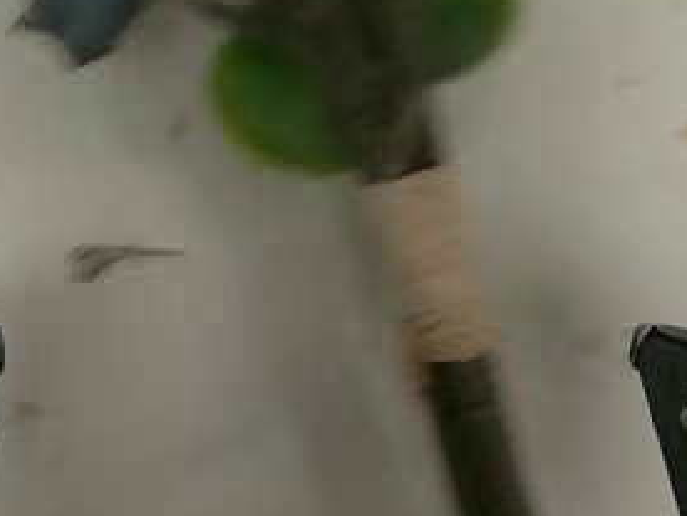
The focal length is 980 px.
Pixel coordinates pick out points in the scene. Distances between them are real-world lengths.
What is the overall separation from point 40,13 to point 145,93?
0.025 metres

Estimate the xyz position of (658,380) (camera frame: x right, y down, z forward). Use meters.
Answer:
(0.032, 0.013, 0.105)

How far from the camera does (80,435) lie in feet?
0.463

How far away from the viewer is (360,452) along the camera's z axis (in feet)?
0.486

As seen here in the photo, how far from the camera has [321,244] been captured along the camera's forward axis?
157mm

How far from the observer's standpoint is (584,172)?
171mm

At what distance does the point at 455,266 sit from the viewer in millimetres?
140

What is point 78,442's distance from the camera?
14.1 cm

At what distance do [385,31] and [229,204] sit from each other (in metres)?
0.038

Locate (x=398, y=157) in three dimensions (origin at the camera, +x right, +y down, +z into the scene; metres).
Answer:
(0.007, -0.014, 0.139)

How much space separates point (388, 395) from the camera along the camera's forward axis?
0.497 feet

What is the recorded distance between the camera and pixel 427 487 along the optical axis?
0.486 feet

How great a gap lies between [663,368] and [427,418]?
41 millimetres

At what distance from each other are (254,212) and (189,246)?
1.2cm

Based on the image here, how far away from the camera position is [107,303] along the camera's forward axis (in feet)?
0.487

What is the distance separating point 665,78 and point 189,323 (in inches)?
3.78

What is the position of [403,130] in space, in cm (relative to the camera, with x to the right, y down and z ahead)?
(0.8, -1.8, 14.0)
